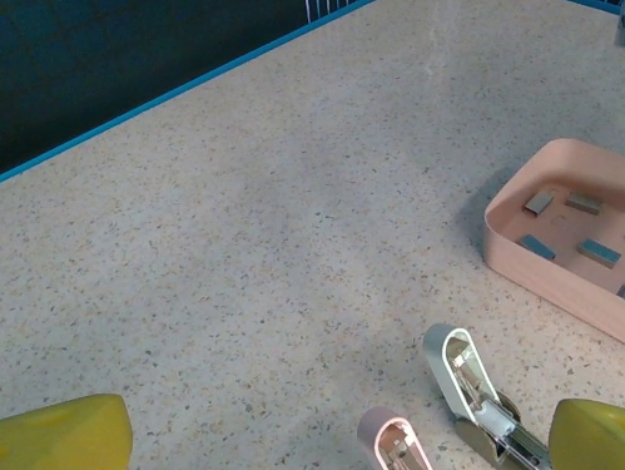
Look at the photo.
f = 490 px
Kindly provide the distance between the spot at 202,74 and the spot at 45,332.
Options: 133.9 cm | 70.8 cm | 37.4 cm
37.4 cm
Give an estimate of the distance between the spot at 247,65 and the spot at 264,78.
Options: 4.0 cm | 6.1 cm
4.0 cm
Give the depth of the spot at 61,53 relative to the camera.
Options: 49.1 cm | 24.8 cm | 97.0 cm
49.1 cm
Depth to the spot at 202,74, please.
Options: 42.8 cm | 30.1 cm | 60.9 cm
60.9 cm
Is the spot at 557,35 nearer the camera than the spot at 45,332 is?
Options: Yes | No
No
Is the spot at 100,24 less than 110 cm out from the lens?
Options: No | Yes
Yes
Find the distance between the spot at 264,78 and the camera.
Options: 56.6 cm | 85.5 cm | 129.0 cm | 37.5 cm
56.6 cm
